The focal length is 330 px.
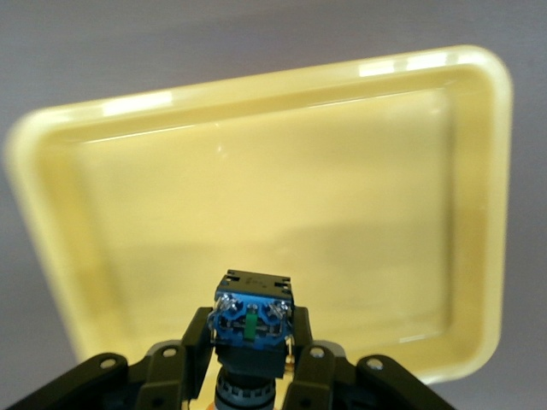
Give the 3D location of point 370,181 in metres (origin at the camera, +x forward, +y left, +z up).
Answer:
(0.261, -0.075, 0.020)

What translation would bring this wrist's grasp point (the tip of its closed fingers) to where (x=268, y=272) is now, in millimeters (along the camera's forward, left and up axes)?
(110, -5, 5)

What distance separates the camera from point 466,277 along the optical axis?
279mm

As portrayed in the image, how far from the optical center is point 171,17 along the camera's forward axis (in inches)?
8.64

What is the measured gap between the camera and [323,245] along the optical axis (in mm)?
272

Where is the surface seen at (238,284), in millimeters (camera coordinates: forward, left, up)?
(149, 17, -35)

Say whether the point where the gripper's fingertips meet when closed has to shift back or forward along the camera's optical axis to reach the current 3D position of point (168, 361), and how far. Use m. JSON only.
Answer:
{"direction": "back", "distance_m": 0.052}

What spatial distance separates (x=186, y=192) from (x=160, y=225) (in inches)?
1.32

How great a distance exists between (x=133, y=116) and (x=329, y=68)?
0.13 metres

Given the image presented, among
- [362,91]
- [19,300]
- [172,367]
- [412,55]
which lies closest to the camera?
[172,367]

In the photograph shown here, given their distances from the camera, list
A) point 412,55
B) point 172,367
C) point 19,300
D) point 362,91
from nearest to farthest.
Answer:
point 172,367 < point 412,55 < point 362,91 < point 19,300

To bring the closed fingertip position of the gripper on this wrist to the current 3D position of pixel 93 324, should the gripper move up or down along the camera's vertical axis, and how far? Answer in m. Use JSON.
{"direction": "down", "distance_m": 0.030}

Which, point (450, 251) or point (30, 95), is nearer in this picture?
point (30, 95)

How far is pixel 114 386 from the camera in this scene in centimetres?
10.3

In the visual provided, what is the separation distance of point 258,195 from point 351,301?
125mm

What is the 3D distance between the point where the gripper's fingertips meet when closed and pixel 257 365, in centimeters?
2.3

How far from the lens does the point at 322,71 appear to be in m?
0.21

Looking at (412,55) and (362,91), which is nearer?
(412,55)

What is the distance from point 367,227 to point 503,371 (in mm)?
212

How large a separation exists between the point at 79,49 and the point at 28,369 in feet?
0.87

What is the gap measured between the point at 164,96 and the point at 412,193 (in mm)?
199

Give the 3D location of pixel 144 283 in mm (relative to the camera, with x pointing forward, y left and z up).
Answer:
(268, 106, -63)

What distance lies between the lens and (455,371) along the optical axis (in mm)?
281

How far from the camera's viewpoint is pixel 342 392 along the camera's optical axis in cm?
10.5

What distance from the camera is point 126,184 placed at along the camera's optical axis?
246 mm

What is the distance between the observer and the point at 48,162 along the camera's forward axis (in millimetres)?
218

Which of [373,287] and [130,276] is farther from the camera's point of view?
[373,287]
